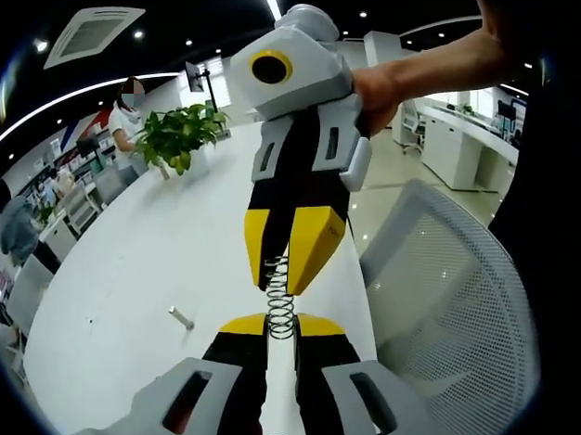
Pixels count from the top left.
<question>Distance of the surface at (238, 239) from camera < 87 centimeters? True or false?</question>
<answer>True.</answer>
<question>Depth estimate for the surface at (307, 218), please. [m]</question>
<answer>Around 0.098 meters.</answer>
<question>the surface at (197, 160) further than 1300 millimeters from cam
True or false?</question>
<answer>False.</answer>
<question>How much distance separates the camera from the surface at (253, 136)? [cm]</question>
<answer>117.2 centimeters.</answer>
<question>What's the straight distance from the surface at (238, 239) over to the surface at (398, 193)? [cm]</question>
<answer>Around 194.2 centimeters, point to point.</answer>
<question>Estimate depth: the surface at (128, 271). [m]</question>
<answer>0.355 meters, roughly.</answer>
